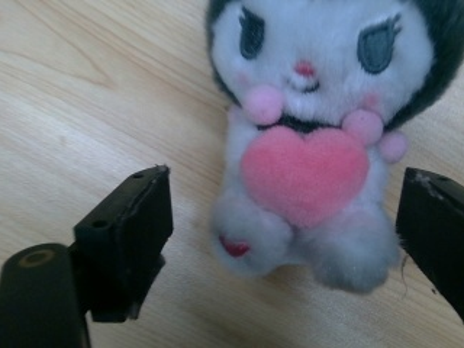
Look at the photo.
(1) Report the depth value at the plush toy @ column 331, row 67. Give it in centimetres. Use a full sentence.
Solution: The camera is separated from the plush toy @ column 331, row 67 by 7.4 centimetres.
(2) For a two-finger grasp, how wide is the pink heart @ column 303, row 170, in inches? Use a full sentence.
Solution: To grasp the pink heart @ column 303, row 170, the gripper must open about 1.1 inches.
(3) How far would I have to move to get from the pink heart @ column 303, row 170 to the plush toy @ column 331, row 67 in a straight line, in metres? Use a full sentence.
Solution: The pink heart @ column 303, row 170 and the plush toy @ column 331, row 67 sit about 0.025 metres from each other.
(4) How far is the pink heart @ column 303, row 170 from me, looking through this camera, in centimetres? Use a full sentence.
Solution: Measured from the camera, the pink heart @ column 303, row 170 is 7.5 centimetres away.
